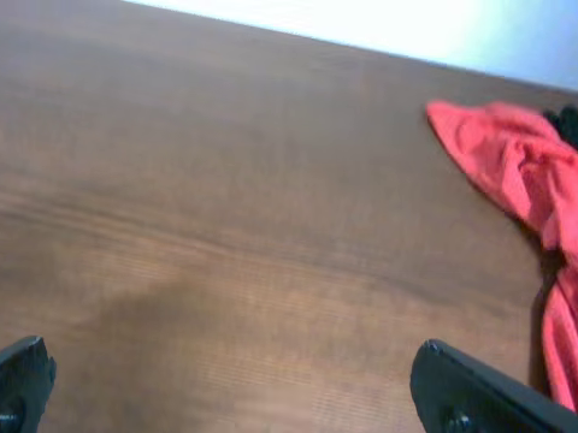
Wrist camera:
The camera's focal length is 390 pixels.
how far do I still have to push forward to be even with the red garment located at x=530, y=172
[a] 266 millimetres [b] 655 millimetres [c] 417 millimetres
[a]

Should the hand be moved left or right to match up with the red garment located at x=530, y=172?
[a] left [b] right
[b]

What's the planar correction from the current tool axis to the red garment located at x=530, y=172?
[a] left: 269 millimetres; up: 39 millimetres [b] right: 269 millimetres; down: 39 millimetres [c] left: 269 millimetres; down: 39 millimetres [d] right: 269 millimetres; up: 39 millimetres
[b]

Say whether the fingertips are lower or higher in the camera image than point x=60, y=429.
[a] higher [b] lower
[a]

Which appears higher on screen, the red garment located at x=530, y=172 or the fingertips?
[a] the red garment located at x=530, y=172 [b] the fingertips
[a]

